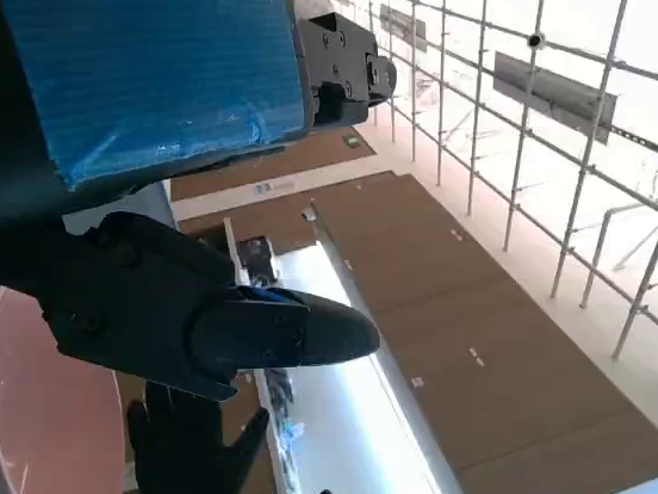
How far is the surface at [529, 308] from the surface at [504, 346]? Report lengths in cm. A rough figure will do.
39
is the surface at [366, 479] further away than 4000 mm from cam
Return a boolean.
False
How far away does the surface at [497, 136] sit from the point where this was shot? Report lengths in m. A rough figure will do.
4.10
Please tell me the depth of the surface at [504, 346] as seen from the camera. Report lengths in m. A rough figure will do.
2.82
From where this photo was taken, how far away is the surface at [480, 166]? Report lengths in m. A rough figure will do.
4.33
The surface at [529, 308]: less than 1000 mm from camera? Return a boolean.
False
